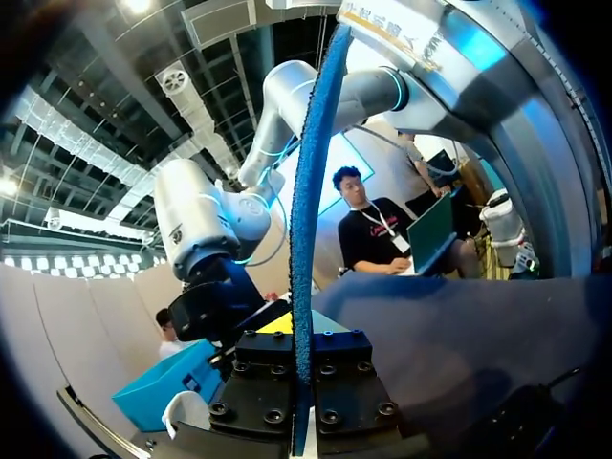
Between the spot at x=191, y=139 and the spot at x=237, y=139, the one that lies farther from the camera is the spot at x=237, y=139.
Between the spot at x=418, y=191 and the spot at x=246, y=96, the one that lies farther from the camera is the spot at x=246, y=96.
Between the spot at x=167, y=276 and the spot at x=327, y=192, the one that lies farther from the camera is the spot at x=167, y=276.
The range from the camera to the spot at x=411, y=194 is 2.24m.
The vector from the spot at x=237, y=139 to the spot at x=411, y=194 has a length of 4.90m.
